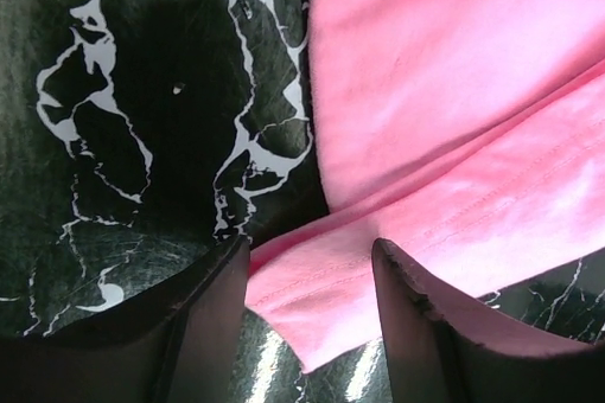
which way to nudge the arm for the pink cloth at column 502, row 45, left or right

right

distance camera the pink cloth
[cm]

15

